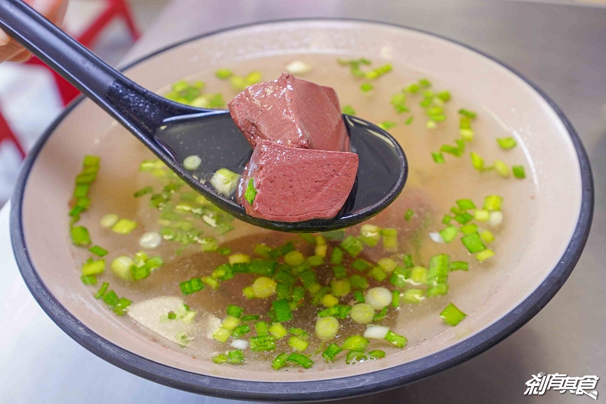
Does the pork blood cube @ x=291, y=114 sit beyond the 10 cm mark from the camera?
=> Yes
How far away from the viewer does the spot at pixel x=243, y=114 sit, in centimeters? Number only.
=> 18.3
Calculate the distance from the spot at pixel x=392, y=165 to the pork blood cube @ x=291, y=114. Answer in centimeters. Number only.
=> 3.8
Find the distance between the spot at pixel x=392, y=165 and the camera. Answer in centimeters. Number only.
=> 18.7
